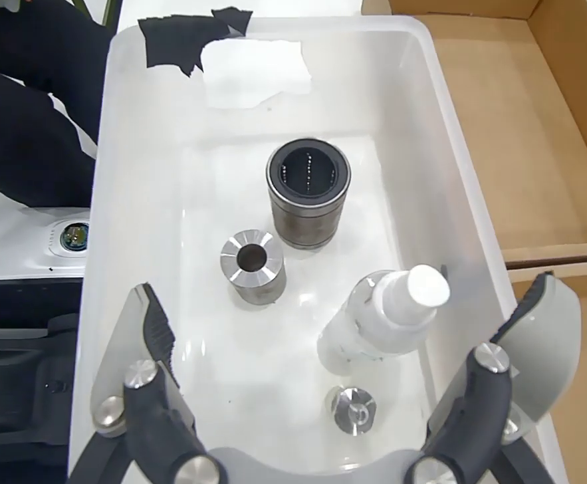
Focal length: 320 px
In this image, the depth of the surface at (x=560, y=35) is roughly 12 inches.
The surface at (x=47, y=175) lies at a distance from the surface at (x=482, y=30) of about 24 inches.
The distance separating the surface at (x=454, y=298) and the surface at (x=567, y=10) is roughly 14 inches.
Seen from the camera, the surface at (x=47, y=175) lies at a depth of 20 inches.
